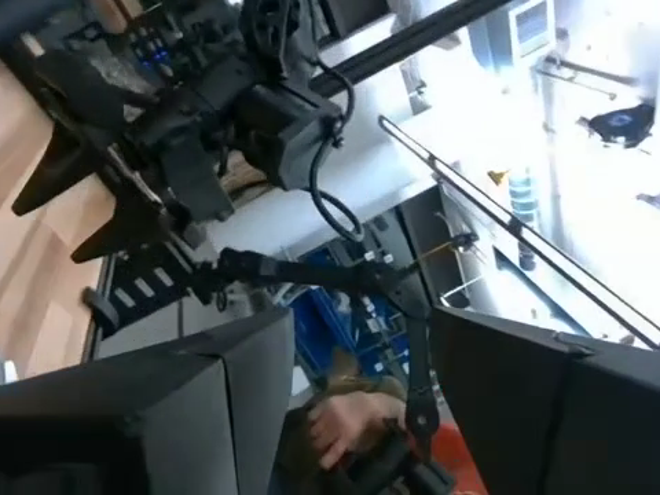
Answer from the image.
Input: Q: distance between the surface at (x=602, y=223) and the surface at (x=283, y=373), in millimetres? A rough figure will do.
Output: 3708 millimeters
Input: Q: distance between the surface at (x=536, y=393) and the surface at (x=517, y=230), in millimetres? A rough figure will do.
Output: 3252 millimeters
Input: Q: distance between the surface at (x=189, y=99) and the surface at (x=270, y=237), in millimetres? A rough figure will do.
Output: 4284 millimeters
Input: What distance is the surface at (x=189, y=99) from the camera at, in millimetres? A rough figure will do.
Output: 350 millimeters
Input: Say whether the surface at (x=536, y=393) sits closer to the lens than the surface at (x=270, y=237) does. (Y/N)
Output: Y
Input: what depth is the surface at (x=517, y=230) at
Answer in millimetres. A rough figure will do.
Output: 3064 millimeters
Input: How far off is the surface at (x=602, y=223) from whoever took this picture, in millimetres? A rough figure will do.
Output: 3213 millimeters
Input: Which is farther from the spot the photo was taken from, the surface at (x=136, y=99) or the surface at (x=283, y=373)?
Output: The surface at (x=136, y=99)
